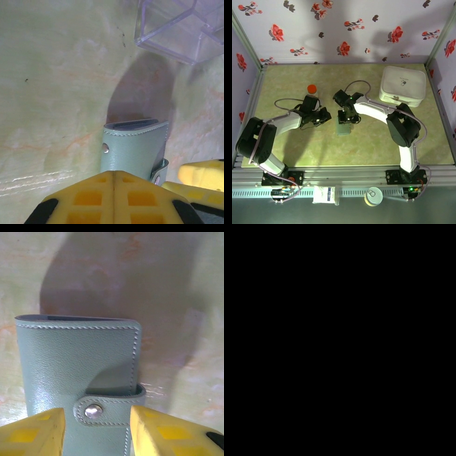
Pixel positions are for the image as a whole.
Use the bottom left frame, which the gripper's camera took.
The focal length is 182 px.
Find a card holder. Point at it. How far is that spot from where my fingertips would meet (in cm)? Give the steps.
Where the fingertips would meet: pixel (97, 415), depth ≈ 9.3 cm
Card holder: pixel (79, 362), depth ≈ 10.2 cm
Forward = object depth - fingertip depth = 10.2 - 9.3 = 0.9 cm
Right of the fingertips ≈ -1.0 cm
Down from the fingertips ≈ -2.6 cm
Total distance = √(forward² + right² + down²) = √(0.9² + (-1.0)² + (-2.6)²) = 2.9 cm
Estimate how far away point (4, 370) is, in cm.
13.9
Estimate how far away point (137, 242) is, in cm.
10.0
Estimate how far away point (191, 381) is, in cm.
11.9
